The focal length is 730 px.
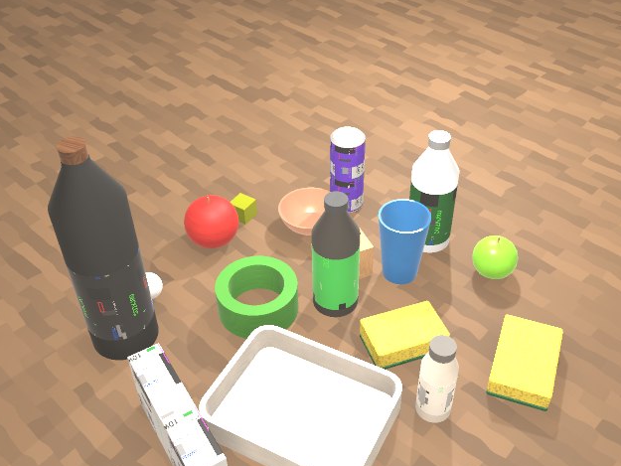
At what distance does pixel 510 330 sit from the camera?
0.939m

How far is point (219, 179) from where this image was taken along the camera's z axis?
4.052 feet

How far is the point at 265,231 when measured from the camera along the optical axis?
3.725 ft

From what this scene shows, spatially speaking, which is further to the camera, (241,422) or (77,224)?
(241,422)

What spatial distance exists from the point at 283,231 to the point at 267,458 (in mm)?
406

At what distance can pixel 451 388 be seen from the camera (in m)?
0.834

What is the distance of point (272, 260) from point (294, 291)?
67mm

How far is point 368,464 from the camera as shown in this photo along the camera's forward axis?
0.812 meters

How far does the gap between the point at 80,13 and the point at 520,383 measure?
135.0cm

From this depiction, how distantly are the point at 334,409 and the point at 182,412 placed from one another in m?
0.199

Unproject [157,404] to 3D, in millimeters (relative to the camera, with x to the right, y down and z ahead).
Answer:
(-165, 186, 788)

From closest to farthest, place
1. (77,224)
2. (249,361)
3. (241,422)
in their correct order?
1. (77,224)
2. (241,422)
3. (249,361)

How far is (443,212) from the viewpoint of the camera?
3.418ft

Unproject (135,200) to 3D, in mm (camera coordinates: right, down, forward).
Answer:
(-287, -54, 1198)

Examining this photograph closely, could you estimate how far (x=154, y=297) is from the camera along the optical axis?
3.345ft

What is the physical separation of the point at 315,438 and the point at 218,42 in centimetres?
101.6

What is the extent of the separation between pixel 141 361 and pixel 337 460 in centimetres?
25.1

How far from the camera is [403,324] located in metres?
0.945

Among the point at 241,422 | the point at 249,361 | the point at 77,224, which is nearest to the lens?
the point at 77,224

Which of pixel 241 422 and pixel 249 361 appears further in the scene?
pixel 249 361

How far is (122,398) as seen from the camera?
0.908 metres

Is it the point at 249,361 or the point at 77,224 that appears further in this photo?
the point at 249,361

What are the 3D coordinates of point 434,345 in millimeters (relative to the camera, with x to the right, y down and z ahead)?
(138, 125, 810)
